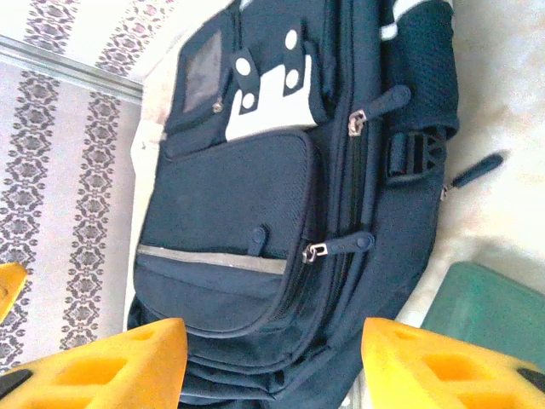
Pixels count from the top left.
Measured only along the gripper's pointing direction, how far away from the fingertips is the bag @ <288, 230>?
126 mm
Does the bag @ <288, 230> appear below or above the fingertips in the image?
above
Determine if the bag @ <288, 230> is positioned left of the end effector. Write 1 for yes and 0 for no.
0
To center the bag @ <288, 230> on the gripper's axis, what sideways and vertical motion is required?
10 mm to the right, 38 mm down
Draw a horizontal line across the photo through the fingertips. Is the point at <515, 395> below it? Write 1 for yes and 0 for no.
1
